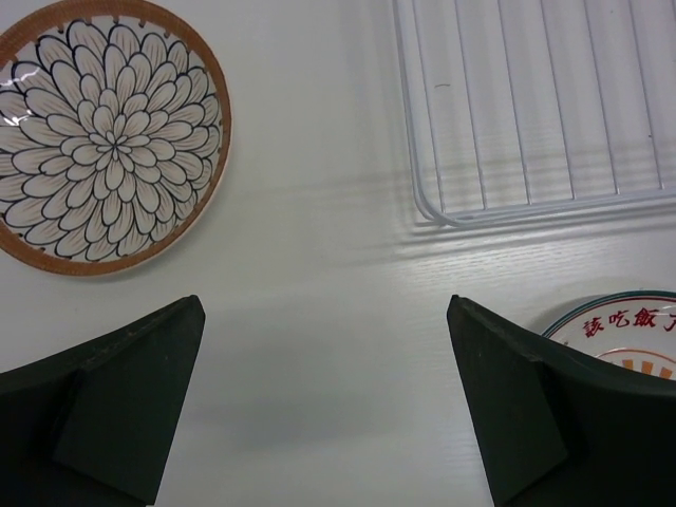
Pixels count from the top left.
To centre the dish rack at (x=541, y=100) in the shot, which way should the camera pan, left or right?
right
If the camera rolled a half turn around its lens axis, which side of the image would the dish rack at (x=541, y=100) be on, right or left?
left
